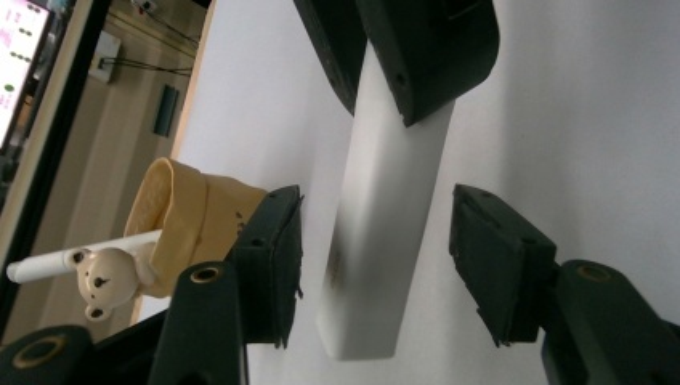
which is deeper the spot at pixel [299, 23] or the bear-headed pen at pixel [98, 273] spot at pixel [299, 23]
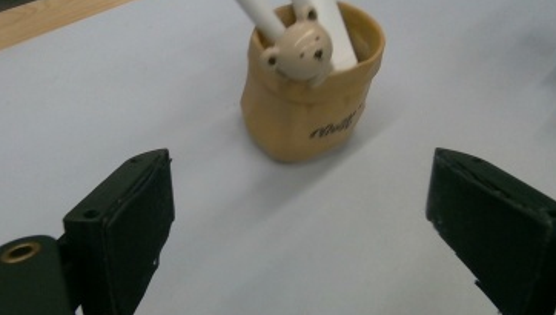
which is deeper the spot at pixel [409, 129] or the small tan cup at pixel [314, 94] spot at pixel [409, 129]
